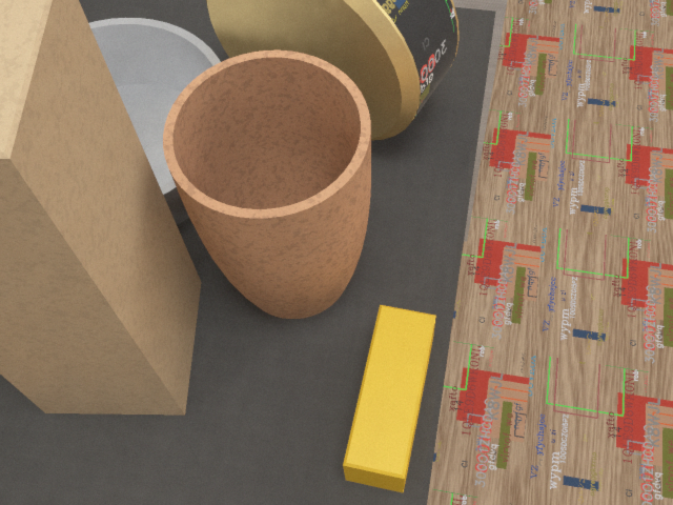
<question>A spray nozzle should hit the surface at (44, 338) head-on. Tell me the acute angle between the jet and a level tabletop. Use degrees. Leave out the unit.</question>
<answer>0</answer>
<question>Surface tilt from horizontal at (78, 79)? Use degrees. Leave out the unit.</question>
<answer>90</answer>
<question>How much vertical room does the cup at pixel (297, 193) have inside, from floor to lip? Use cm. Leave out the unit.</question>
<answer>8</answer>
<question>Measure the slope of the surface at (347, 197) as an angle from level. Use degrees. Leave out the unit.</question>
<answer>90</answer>
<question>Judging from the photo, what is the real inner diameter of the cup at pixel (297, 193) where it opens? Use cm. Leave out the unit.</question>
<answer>5</answer>
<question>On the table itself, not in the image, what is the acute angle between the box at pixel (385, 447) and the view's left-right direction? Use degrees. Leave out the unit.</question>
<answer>77</answer>
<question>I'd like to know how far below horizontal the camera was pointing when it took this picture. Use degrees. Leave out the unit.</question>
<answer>61</answer>
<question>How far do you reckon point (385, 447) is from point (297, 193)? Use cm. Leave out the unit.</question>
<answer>9</answer>
